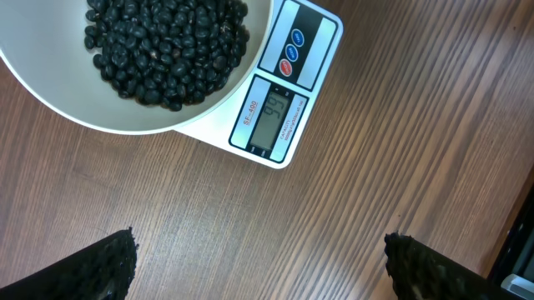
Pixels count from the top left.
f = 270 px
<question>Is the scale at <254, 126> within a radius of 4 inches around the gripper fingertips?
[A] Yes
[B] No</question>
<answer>B</answer>
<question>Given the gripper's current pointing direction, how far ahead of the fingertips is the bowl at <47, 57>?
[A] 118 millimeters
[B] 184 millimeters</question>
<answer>A</answer>
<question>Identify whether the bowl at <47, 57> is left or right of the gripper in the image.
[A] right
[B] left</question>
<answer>B</answer>
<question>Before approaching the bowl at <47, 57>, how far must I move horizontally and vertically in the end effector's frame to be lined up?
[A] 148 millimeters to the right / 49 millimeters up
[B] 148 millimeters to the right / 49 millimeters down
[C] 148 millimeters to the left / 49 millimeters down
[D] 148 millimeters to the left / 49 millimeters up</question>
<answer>D</answer>
